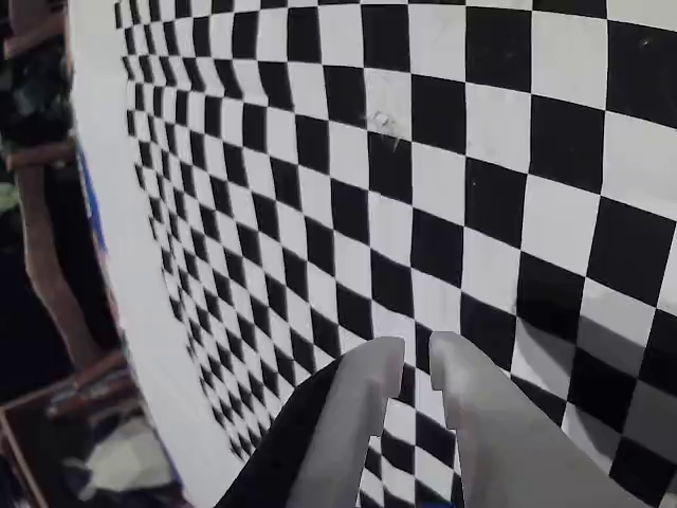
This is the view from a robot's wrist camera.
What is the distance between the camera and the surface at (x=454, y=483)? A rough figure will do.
Its depth is about 8 inches.
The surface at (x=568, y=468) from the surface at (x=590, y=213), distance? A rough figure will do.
Around 3 inches.
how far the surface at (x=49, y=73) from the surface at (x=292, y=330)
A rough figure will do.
About 36 inches.
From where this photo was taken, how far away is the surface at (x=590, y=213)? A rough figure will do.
I'd estimate 5 inches.
